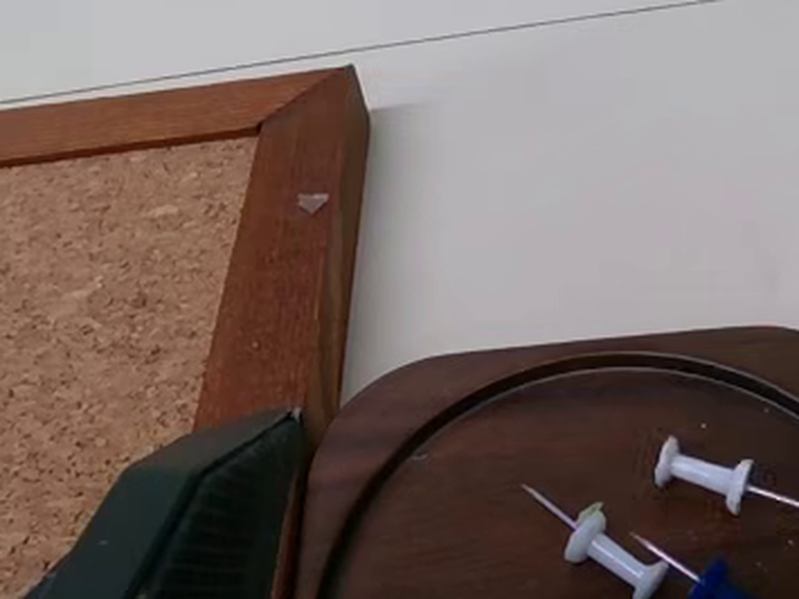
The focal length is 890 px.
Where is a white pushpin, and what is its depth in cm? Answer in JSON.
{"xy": [586, 546], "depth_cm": 13.0}
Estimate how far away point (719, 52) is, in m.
0.214
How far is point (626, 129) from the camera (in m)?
0.201
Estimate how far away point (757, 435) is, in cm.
13.9
